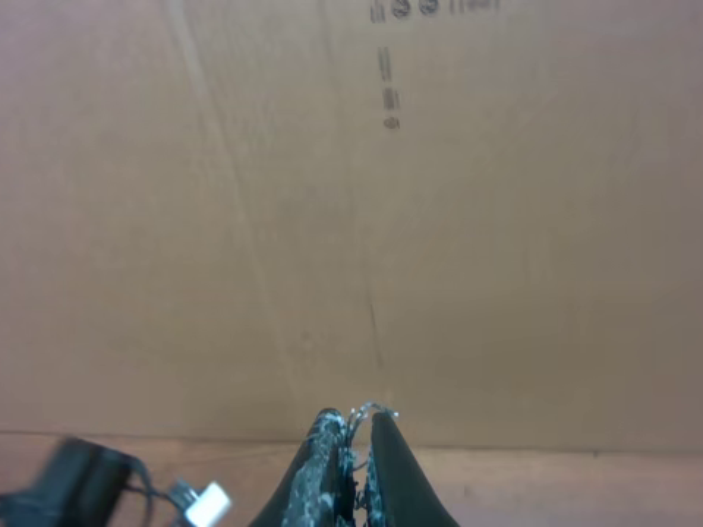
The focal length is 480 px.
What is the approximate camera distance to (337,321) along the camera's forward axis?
63.2cm

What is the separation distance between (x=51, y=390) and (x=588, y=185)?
890 mm

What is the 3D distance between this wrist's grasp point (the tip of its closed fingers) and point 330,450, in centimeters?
2.2

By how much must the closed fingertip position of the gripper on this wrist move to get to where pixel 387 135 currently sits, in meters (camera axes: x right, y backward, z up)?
(0.034, -0.382, 0.163)

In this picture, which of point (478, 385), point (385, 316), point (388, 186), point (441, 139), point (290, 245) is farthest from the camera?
point (478, 385)

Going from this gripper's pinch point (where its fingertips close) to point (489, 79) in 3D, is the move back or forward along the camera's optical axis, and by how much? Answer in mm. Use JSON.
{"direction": "forward", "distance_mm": 334}

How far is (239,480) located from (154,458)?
0.562 feet

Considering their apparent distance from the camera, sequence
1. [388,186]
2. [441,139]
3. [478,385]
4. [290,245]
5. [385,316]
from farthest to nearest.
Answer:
[478,385]
[385,316]
[290,245]
[388,186]
[441,139]

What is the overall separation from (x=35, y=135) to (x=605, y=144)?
612mm

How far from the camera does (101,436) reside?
885mm

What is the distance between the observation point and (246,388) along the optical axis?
74.1 centimetres

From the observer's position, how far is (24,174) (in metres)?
0.581

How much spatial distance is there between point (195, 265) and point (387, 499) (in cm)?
59.3

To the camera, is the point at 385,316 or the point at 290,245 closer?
the point at 290,245

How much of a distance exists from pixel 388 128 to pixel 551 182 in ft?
0.569

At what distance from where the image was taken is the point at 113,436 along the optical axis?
0.880 metres

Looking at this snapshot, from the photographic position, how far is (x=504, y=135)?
1.495 feet

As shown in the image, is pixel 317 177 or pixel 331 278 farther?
pixel 331 278

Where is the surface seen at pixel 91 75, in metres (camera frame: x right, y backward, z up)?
(-0.268, -0.495, 0.195)

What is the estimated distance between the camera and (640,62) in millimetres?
399

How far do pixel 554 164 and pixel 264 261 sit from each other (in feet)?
1.144

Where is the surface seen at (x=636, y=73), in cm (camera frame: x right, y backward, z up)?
(25.0, -40.5, 16.6)

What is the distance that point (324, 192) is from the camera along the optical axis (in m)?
0.526

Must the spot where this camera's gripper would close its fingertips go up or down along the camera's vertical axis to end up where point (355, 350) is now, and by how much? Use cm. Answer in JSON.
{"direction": "down", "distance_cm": 8.6}

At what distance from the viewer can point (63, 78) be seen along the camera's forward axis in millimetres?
502

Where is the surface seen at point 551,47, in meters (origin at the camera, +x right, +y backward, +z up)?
(0.174, -0.406, 0.189)

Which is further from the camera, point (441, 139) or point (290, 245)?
point (290, 245)
